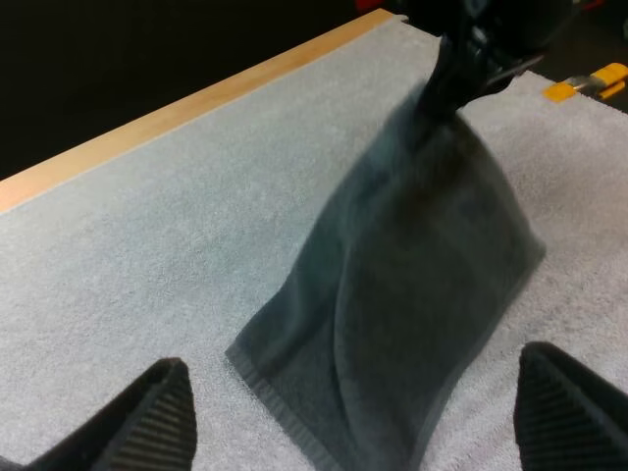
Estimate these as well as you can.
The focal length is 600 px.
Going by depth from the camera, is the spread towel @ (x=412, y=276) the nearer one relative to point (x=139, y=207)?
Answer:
Yes
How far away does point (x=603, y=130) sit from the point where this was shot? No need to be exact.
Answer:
Approximately 25 inches
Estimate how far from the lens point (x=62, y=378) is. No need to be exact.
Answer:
Approximately 19 inches
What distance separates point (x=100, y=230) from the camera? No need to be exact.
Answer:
Approximately 23 inches
